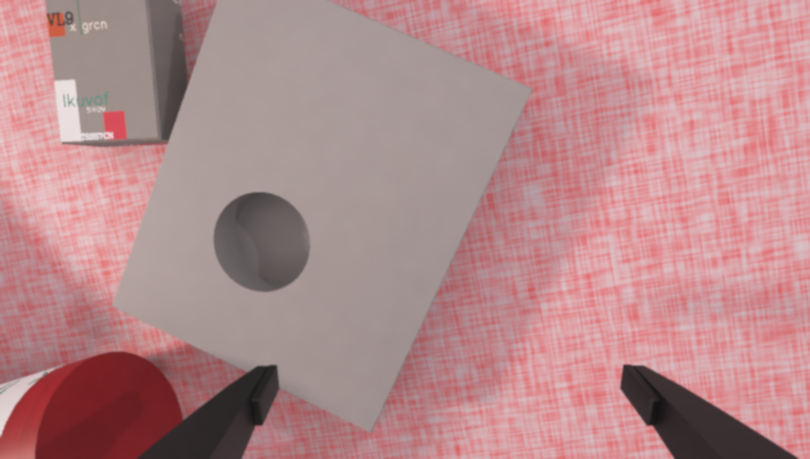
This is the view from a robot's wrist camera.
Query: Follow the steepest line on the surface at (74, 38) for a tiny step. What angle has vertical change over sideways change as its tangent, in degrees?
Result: 0
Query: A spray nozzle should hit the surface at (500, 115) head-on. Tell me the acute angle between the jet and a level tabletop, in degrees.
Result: 90
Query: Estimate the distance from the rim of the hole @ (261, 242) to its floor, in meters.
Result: 0.017
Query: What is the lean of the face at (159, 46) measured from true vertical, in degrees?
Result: 0
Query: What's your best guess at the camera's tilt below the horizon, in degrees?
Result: 81
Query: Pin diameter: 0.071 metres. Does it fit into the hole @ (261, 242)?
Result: nope
